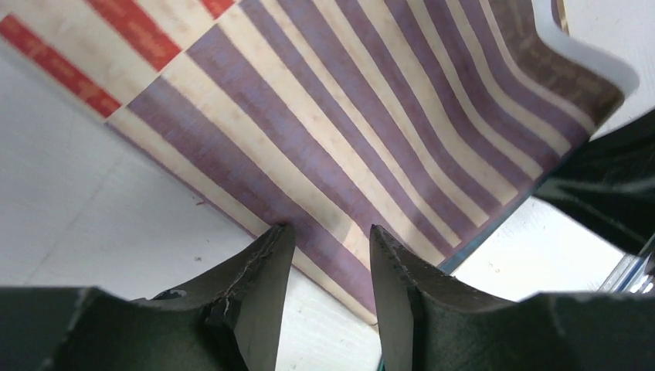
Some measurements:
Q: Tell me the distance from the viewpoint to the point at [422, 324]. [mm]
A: 64
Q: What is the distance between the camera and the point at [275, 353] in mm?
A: 118
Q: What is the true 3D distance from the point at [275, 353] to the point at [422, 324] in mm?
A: 72
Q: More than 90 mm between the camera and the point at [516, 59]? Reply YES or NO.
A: YES
